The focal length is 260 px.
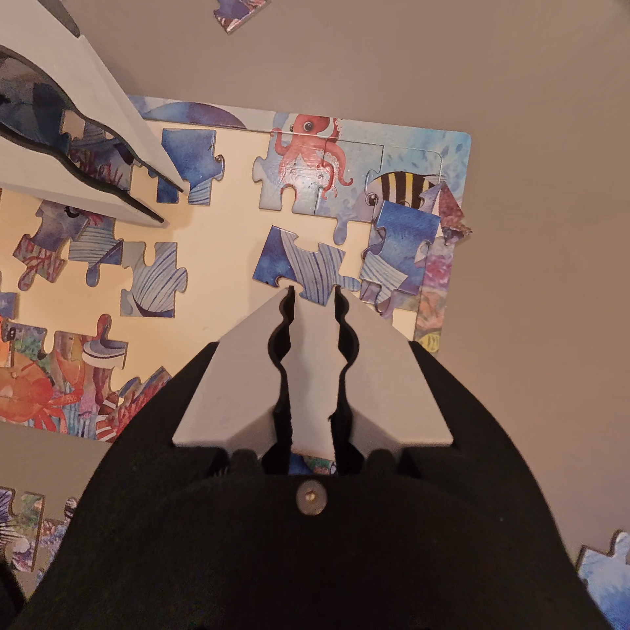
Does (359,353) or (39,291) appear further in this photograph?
(39,291)

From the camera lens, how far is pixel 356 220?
0.515 ft

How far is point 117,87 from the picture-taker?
121 millimetres

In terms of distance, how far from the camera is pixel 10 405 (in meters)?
0.166

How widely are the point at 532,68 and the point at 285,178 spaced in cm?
15.5

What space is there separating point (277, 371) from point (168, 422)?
31 millimetres

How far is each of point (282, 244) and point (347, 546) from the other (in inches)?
5.65

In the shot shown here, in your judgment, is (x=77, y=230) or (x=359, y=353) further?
(x=77, y=230)

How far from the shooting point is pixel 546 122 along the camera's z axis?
15.1 centimetres

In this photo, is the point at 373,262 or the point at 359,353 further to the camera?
the point at 373,262

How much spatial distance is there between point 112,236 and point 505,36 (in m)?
0.264

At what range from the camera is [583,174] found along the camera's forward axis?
14.9 centimetres

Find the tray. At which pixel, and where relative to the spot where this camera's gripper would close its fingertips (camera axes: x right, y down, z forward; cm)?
(218, 235), offset (-6.0, -3.4, 0.9)

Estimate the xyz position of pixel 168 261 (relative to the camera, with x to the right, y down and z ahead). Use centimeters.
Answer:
(-9.1, -3.3, 16.3)

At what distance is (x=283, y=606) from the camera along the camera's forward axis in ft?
0.124

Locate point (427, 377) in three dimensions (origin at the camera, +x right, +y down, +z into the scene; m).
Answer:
(0.034, 0.019, 0.081)

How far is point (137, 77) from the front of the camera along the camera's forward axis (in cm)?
16.8

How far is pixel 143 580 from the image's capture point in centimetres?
4.0
